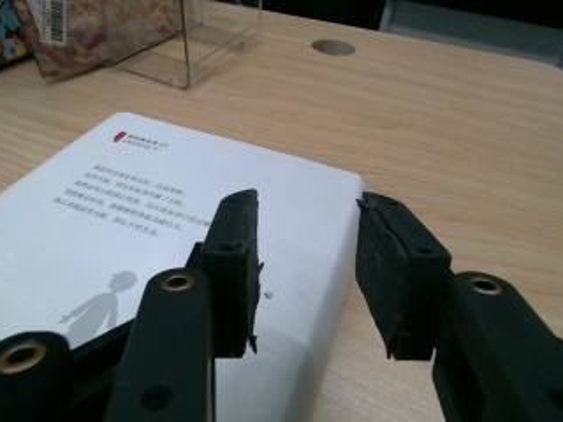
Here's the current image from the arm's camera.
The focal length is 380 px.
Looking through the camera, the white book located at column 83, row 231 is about 15.1 centimetres away.
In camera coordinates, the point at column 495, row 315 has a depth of 6.2 centimetres.
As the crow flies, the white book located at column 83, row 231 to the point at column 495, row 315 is 14.5 centimetres.
